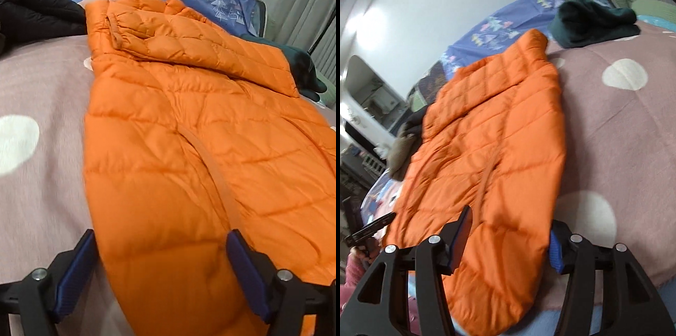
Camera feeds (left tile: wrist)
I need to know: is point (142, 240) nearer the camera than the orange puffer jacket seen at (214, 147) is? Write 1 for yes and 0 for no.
1
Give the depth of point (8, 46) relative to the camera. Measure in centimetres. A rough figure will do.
27 centimetres
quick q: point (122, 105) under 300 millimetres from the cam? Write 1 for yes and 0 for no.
1
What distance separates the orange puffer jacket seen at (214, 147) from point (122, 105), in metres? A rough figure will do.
0.09 metres
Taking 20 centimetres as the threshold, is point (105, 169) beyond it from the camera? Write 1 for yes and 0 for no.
0
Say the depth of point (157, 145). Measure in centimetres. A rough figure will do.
16 centimetres
